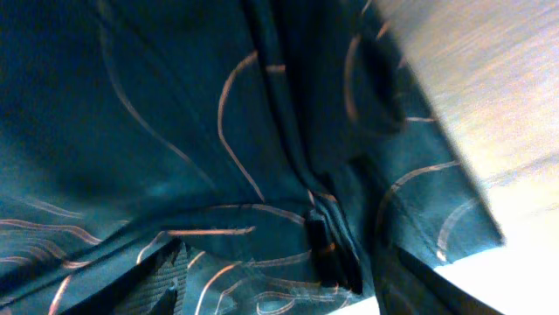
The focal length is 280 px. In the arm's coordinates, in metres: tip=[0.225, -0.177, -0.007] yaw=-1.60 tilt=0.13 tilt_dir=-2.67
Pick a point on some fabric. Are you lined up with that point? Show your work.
Fabric: at (218, 123)
Going straight down, the gripper lands at: (275, 251)
Offset right in the image ≈ -0.015 m
Offset up in the image ≈ 0.048 m
Image right, in the arm's axes = (cos(yaw), sin(yaw)) = (cos(-1.60), sin(-1.60)) = (-0.029, -1.000)
Image up, in the arm's axes = (-sin(yaw), cos(yaw)) = (1.000, -0.029)
Move = offset right × image right + offset up × image up = -0.015 × (-0.029, -1.000) + 0.048 × (1.000, -0.029) = (0.048, 0.014) m
New position = tip + move = (0.225, -0.177) + (0.048, 0.014) = (0.273, -0.163) m
Length of the move = √(0.048² + 0.014²) = 0.050 m
Lined up (within 0.02 m)? 0.050 ≥ 0.02, so no
